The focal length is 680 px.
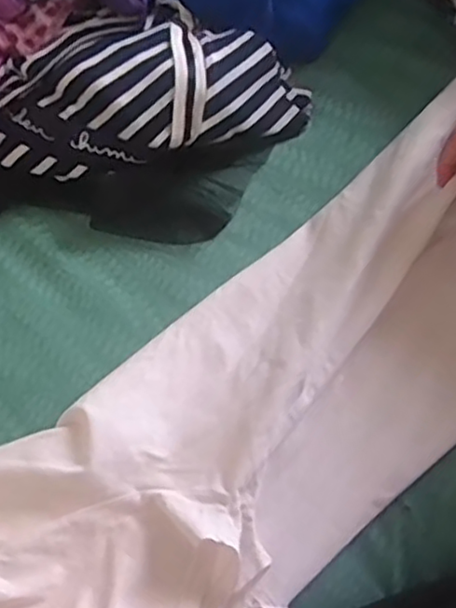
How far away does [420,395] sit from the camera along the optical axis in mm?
531

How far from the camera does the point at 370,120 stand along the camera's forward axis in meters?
0.61

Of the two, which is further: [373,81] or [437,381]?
[373,81]

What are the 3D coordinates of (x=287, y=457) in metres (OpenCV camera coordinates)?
(0.043, 0.114, 0.499)

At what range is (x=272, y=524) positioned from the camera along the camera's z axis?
1.560 ft

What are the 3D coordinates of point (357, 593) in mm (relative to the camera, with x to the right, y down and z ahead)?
(94, 213, 495)

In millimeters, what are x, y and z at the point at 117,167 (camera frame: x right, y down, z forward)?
(-91, -110, 553)

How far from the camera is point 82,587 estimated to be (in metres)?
0.46

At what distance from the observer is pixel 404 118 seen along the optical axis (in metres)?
0.61

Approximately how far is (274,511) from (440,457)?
0.429ft

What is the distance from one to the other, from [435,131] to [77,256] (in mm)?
306

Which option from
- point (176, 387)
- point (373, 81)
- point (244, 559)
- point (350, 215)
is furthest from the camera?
point (373, 81)

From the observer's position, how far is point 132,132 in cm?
54.5

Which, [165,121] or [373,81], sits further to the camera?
[373,81]

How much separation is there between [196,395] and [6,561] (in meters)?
0.18

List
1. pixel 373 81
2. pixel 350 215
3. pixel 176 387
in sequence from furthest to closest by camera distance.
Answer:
pixel 373 81 > pixel 350 215 > pixel 176 387

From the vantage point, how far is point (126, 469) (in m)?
0.47

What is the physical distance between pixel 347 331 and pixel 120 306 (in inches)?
6.99

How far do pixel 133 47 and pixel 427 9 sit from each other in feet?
0.98

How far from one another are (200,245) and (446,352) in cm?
21.4

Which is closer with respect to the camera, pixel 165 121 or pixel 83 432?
pixel 83 432

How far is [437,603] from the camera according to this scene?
0.44 metres

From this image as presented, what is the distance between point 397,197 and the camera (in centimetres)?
54.1
